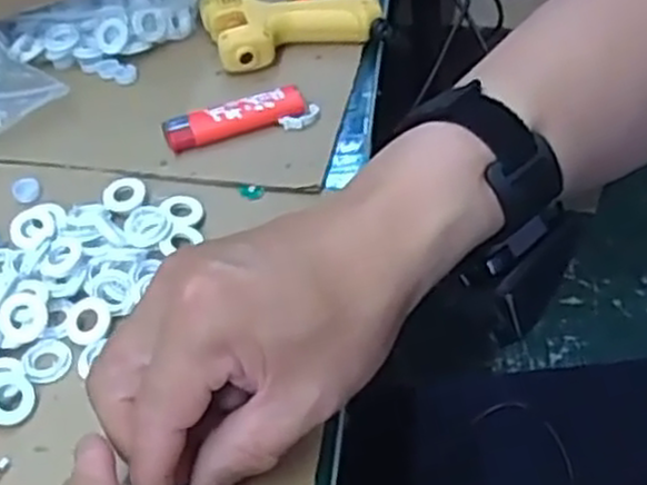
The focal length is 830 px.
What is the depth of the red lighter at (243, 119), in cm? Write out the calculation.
Edge pixels: (165, 139), (303, 97)
Real span: about 8.3 cm
Apparent span = sqrt((303 - 165)^2 + (139 - 97)^2) = 144 px
Depth = focal length * real span / apparent span = 830 * 8.3 / 144 = 47.8 cm
